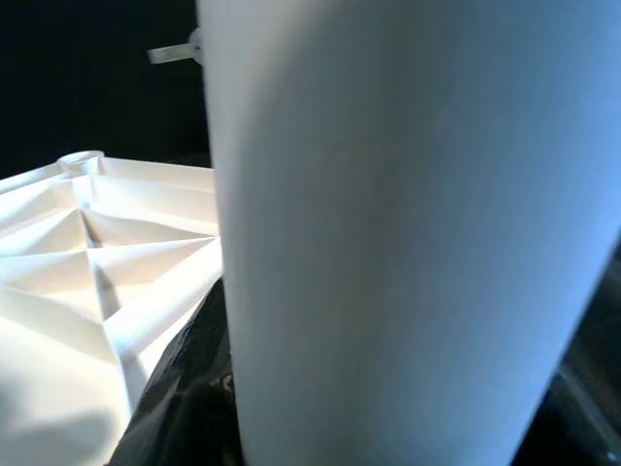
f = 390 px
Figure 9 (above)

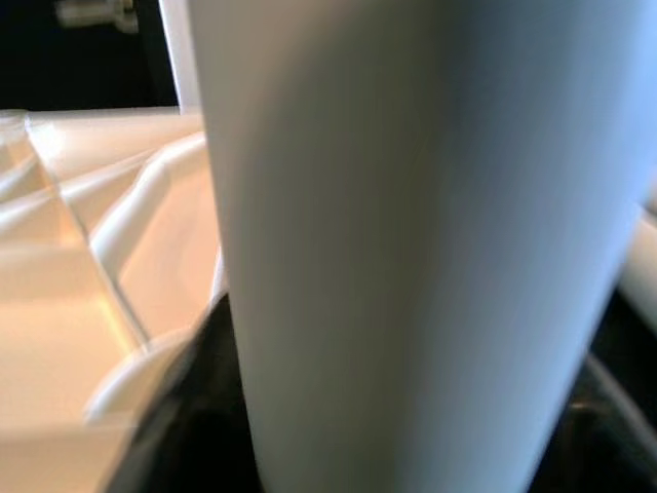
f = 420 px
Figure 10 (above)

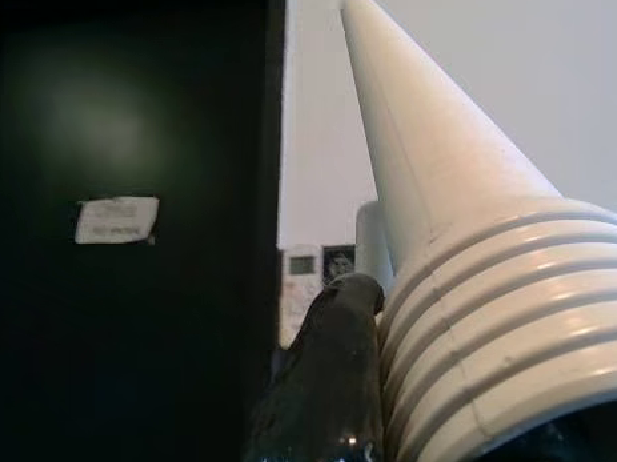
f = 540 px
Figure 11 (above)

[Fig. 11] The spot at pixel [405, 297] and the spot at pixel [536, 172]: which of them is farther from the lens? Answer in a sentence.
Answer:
I think the spot at pixel [536, 172].
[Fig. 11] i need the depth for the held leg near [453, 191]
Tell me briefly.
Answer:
Maybe 0.087 m.
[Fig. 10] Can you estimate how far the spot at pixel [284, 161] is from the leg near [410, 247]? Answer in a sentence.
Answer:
I get 0.018 m.
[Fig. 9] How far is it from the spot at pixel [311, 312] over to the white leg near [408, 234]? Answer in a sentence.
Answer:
They're about 0.017 m apart.
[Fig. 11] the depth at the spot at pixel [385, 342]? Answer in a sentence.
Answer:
It's 0.069 m away.
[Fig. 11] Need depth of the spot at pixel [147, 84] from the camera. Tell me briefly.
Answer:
About 0.976 m from the camera.
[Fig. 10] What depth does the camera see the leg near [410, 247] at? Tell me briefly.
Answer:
0.049 m.
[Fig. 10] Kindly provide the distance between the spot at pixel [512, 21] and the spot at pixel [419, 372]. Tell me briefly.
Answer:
~0.042 m
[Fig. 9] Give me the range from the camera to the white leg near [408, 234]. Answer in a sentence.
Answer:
I'd estimate 0.048 m.
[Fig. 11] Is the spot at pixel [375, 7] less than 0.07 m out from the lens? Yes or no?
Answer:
No.
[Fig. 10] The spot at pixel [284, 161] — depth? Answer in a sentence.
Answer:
It's 0.049 m away.
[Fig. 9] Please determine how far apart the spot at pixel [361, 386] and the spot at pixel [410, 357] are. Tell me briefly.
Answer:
About 0.009 m, straight-line.
